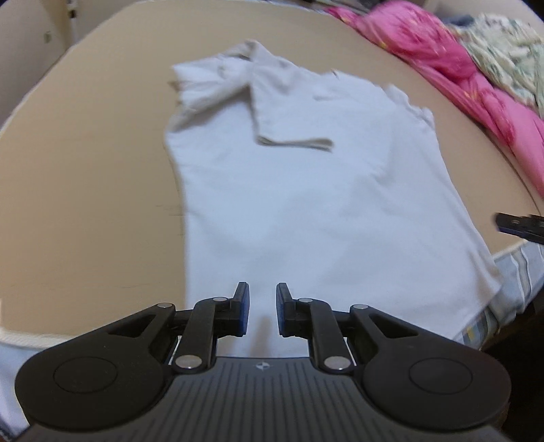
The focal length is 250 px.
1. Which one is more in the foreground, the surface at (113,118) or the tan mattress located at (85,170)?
tan mattress located at (85,170)
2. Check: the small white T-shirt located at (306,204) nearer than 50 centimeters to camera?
Yes.
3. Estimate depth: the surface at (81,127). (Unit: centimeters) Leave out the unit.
30.4
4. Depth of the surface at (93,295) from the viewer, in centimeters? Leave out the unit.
20.1
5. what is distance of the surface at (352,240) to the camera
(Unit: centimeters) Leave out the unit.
27.9
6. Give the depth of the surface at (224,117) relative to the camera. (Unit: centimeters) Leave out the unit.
34.4
